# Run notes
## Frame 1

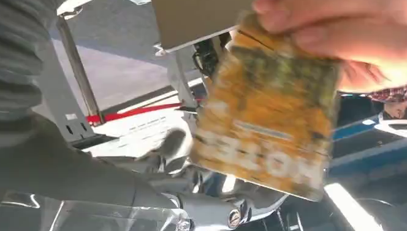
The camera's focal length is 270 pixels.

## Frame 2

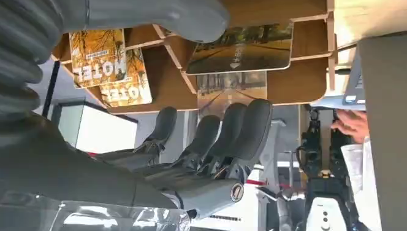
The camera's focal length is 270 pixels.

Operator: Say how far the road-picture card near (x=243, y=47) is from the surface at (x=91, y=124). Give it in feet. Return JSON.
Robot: {"value_ft": 11.3}
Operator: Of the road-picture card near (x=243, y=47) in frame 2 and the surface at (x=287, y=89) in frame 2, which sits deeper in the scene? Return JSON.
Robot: {"value": "surface at (x=287, y=89) in frame 2"}
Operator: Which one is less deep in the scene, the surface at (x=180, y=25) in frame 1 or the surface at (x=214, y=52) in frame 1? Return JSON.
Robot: {"value": "surface at (x=180, y=25) in frame 1"}
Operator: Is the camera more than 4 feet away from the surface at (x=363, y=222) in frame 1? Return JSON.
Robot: {"value": true}
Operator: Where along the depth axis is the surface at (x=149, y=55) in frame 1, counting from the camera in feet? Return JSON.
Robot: {"value_ft": 11.8}
